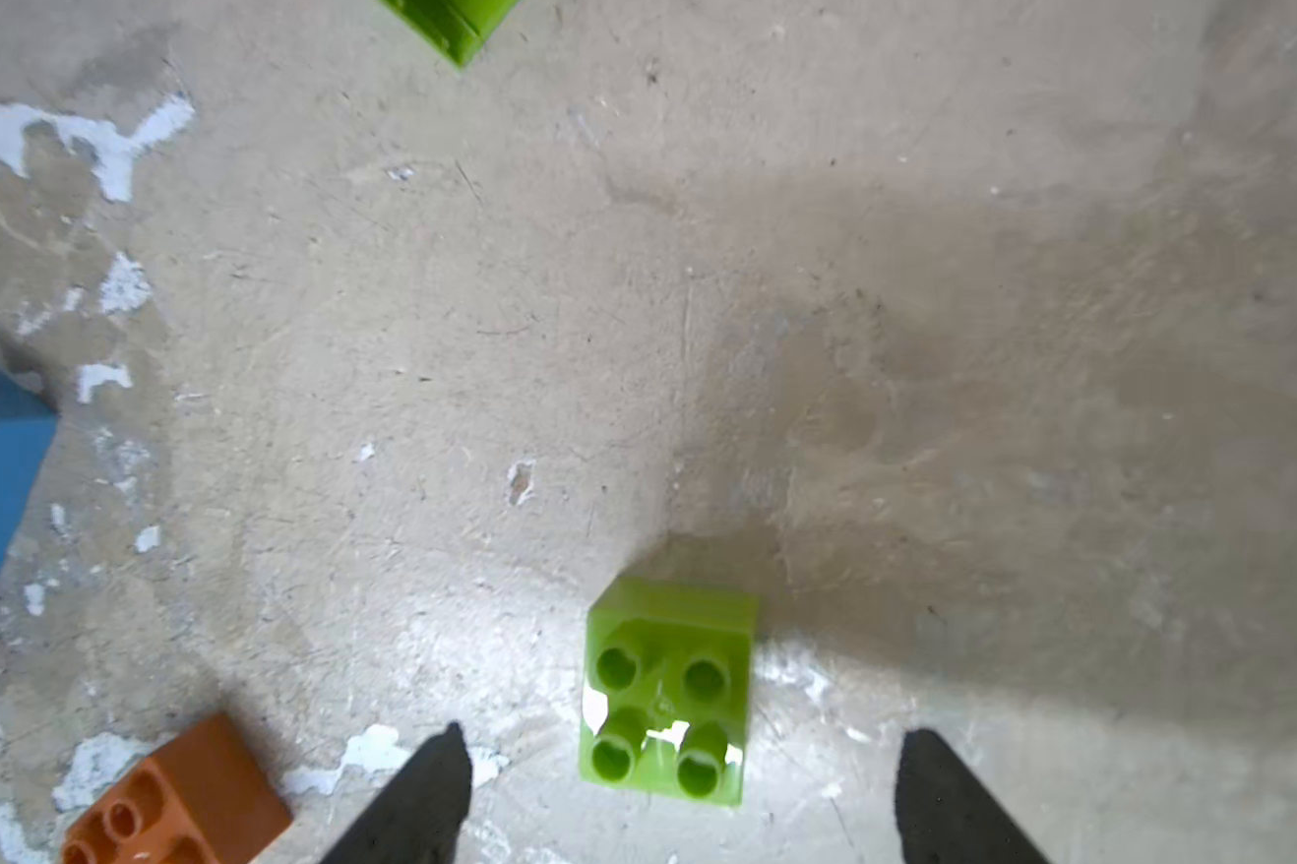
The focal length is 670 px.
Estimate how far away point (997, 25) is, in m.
0.128
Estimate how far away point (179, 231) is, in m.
0.161
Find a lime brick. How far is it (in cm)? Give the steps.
Pixel: (670, 635)
Opposite edges: (584, 683), (748, 696)
Apparent size = √((748 − 584)² + (696 − 683)²) = 165 px
True size ≈ 3.0 cm
Depth = focal length × true size / apparent size = 670 × 3.0 / 165 = 12.2 cm
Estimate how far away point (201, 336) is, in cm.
16.1
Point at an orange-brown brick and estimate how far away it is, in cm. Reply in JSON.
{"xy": [191, 816], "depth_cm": 14.7}
